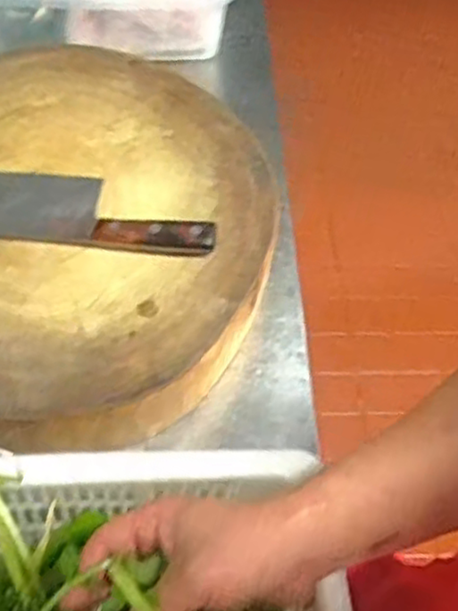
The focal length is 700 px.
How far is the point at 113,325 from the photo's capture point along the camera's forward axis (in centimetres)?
62.4

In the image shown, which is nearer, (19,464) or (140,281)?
(19,464)

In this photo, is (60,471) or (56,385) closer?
(60,471)

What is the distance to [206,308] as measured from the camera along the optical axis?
637mm

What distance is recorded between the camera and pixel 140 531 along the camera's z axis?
0.427 meters

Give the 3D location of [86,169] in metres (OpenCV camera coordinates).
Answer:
(-0.150, -0.142, 0.720)

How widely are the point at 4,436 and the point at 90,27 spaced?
1.920 ft

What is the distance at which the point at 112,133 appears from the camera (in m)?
0.747

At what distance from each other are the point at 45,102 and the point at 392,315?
45.14 inches

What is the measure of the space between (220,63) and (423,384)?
0.920m

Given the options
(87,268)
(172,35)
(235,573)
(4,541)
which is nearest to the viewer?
(235,573)

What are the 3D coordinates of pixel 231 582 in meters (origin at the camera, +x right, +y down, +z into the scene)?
(0.001, 0.149, 0.387)

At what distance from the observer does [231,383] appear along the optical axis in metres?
0.708

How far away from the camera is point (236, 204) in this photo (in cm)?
69.3

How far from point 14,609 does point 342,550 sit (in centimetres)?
19.9

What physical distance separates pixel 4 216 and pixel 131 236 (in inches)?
5.11

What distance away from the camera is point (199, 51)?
954mm

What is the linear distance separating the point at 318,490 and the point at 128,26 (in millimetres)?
716

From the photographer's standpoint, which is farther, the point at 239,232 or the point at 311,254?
the point at 311,254

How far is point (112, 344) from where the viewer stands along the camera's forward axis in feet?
2.017

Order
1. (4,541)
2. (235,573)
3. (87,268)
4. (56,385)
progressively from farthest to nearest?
1. (87,268)
2. (56,385)
3. (4,541)
4. (235,573)

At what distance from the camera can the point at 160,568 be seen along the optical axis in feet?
1.353

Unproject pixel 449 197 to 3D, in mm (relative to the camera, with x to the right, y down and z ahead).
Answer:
(568, -282, 1844)
